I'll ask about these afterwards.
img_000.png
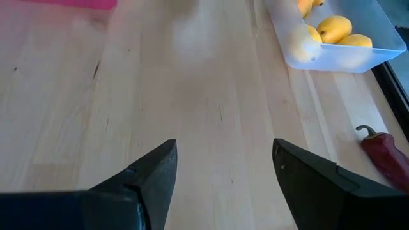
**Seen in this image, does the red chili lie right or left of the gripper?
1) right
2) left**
1

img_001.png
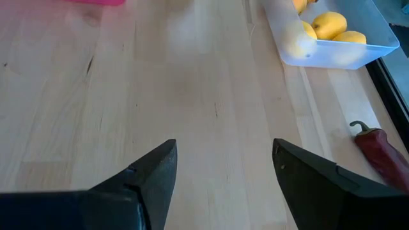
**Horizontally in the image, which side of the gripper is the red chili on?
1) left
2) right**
2

